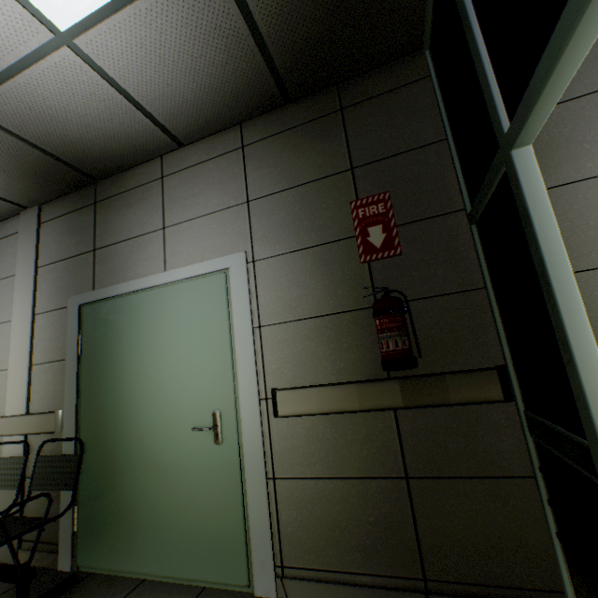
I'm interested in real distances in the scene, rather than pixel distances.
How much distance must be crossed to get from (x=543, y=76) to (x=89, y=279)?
329cm

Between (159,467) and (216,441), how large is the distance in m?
0.54

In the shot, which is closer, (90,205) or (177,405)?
(177,405)

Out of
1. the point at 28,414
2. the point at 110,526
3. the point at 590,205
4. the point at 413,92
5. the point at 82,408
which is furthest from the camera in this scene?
the point at 28,414

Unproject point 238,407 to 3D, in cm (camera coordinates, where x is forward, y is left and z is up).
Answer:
(206, 42, -75)

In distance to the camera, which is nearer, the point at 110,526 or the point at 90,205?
the point at 110,526

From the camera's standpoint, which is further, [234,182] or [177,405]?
[234,182]

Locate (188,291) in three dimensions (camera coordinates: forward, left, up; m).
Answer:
(2.35, 0.87, 0.06)

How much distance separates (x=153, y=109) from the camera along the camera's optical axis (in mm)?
2217

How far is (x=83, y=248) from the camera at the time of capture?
2.86 meters

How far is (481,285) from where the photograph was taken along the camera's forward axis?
1697 millimetres

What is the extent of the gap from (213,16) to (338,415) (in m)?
2.43

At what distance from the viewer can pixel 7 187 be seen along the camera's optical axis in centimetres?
284

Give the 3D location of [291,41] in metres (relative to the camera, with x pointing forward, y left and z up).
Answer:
(1.87, 0.04, 1.61)

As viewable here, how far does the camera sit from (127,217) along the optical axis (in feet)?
8.96

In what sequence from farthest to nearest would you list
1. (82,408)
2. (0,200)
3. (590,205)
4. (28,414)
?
(0,200) → (28,414) → (82,408) → (590,205)

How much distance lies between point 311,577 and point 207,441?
101cm

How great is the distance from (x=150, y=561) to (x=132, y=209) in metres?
2.76

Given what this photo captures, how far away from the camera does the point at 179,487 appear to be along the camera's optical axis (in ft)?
6.91

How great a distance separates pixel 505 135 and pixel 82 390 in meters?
3.28

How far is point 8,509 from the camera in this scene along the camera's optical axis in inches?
74.2

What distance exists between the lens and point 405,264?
1.85 meters

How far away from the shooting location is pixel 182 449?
7.04 feet
